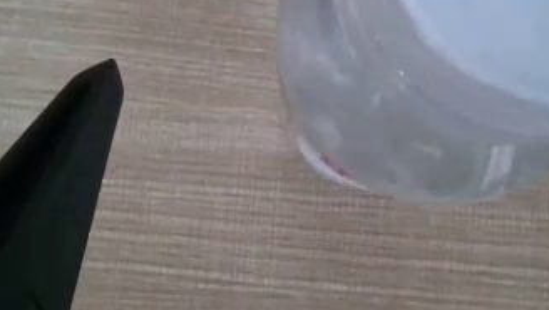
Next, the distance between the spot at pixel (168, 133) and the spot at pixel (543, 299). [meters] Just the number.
0.194
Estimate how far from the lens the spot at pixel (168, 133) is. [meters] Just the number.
0.264
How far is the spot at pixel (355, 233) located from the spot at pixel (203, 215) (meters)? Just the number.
0.072
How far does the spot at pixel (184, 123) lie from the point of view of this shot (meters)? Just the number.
0.265
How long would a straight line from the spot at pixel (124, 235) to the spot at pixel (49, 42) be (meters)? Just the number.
0.101
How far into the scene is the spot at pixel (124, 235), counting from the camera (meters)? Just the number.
0.261
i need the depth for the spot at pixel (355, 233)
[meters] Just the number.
0.263
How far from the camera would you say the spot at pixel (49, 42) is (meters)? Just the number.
0.267
